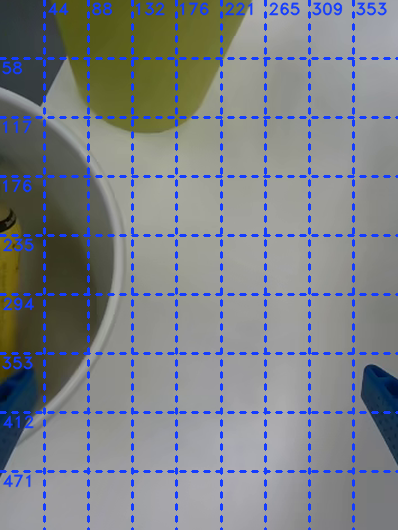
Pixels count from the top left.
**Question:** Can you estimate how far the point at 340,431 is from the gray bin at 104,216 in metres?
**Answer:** ~0.350m

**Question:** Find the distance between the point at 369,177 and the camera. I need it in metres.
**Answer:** ~0.546m

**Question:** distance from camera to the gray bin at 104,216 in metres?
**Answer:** ~0.249m

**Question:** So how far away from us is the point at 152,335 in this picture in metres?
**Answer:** ~0.449m

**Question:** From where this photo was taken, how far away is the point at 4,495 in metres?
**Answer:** ~0.390m

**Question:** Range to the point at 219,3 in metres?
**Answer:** ~0.313m

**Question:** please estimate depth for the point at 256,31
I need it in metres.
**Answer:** ~0.573m

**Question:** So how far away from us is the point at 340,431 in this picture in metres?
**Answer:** ~0.457m

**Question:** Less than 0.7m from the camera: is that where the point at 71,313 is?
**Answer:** yep

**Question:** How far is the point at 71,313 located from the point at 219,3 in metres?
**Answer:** ~0.300m

